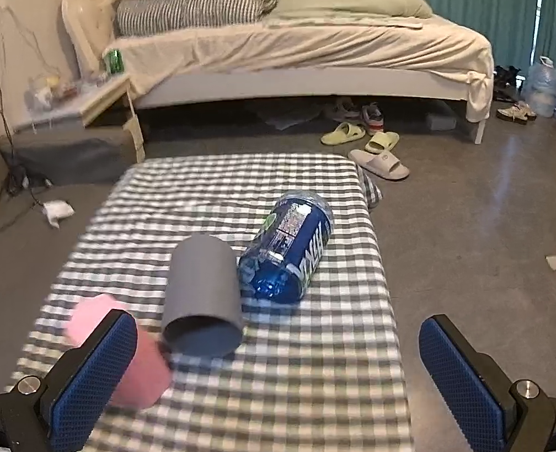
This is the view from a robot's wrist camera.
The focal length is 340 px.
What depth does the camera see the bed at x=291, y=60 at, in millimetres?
Around 1467 mm.
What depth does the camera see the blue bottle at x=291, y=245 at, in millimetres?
Around 322 mm.
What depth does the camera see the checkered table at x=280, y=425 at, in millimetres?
Around 248 mm.
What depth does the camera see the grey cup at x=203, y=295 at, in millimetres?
Around 275 mm.
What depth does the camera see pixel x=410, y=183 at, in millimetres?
Around 1387 mm.
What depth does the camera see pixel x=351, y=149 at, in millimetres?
Around 1604 mm.
